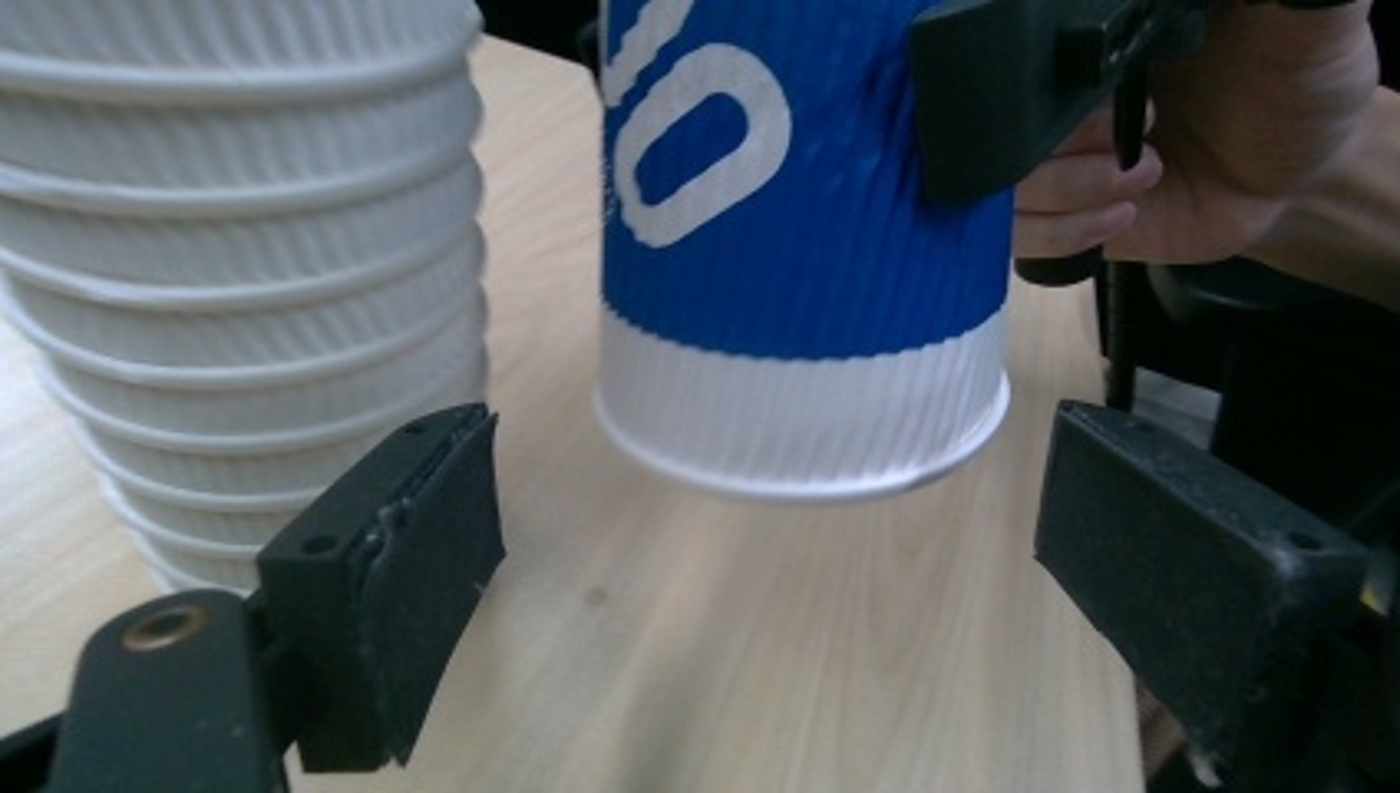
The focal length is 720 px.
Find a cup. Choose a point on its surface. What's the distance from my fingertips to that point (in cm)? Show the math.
Where the fingertips would meet: pixel (761, 444), depth ≈ 11.4 cm
Cup: pixel (804, 375), depth ≈ 10.2 cm
Forward = object depth - fingertip depth = 10.2 - 11.4 = -1.2 cm
Right of the fingertips ≈ 0.5 cm
Down from the fingertips ≈ -1.1 cm
Straight-line distance = √(forward² + right² + down²) = √((-1.2)² + 0.5² + (-1.1)²) = 1.7 cm
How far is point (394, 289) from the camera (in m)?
0.119
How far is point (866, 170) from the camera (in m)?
0.090
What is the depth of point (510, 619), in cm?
18.9
